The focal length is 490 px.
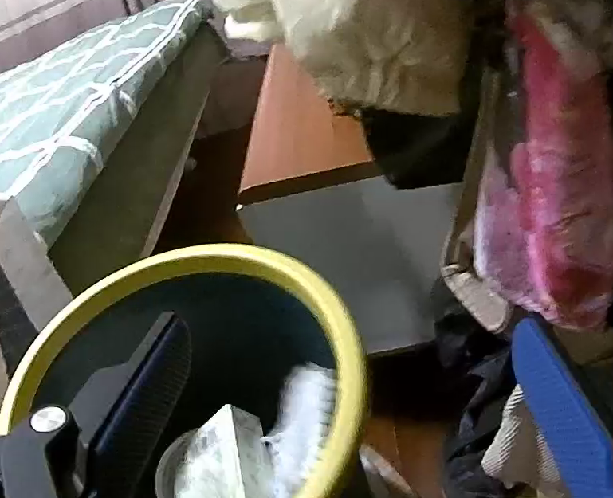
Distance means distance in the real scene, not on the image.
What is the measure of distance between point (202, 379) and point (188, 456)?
0.223 feet

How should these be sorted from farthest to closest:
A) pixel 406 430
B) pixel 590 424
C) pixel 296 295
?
pixel 406 430, pixel 296 295, pixel 590 424

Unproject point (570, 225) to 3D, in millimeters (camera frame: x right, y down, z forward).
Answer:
(97, -7, 162)

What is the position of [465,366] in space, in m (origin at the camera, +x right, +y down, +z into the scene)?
(0.232, 0.180, 0.690)

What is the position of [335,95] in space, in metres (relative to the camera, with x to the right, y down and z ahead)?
(0.016, -0.085, 0.262)

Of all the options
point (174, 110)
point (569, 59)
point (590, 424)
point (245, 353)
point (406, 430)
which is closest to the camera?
point (590, 424)

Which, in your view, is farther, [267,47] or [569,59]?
[267,47]

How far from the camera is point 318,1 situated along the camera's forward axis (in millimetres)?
211

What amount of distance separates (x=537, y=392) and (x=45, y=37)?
346.4cm

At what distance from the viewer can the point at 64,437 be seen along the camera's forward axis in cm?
7.4

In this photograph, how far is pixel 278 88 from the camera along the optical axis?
0.861 m

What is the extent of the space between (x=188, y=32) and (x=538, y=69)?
185.3cm

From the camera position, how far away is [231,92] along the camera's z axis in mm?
2510

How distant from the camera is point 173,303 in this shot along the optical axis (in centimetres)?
34.8

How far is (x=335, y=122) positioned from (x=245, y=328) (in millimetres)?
434

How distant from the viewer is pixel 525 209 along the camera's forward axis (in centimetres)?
20.5

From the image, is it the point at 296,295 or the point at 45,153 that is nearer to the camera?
the point at 296,295

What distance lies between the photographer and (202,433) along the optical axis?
0.343m

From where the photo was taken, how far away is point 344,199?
626 mm

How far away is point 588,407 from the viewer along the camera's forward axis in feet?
0.248

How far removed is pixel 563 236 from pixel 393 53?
118 mm

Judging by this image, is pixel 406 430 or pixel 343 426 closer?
pixel 343 426

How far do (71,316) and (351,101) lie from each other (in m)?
0.243
